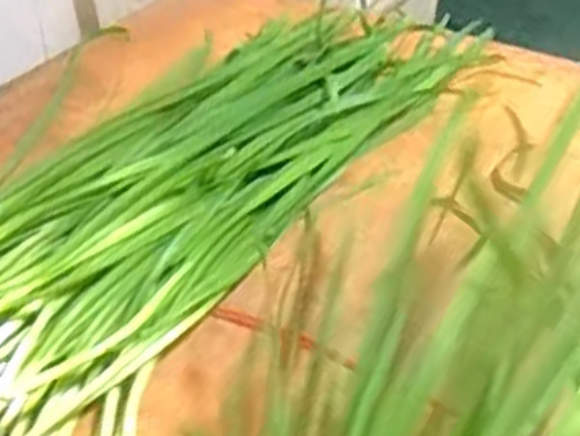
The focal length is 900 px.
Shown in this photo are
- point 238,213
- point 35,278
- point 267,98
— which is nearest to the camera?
point 35,278

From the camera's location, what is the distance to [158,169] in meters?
0.507

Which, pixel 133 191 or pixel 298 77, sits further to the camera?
pixel 298 77

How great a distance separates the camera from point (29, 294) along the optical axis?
441 millimetres

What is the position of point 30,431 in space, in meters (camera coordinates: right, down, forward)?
(-0.117, 0.096, 0.399)

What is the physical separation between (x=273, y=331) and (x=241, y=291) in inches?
1.37

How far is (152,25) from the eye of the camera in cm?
70.0

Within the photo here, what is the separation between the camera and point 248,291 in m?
0.475

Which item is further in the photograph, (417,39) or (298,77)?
(417,39)

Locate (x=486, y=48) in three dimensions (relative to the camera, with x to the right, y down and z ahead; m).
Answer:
(0.143, -0.124, 0.678)

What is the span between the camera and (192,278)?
45.5cm

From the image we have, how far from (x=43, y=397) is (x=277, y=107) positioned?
237mm

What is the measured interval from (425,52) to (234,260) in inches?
9.91

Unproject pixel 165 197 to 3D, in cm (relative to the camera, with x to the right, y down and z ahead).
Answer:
(-6.8, -1.1, 48.9)

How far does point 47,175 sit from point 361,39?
24.5 centimetres

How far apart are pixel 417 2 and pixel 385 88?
3.827ft

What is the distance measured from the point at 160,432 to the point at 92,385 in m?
0.038

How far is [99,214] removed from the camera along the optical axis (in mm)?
478

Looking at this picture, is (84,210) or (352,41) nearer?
(84,210)

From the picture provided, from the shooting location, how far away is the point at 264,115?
55.4 centimetres

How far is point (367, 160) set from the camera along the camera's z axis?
556 mm

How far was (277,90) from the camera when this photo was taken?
575 mm

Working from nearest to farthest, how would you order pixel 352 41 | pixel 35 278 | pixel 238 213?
pixel 35 278
pixel 238 213
pixel 352 41
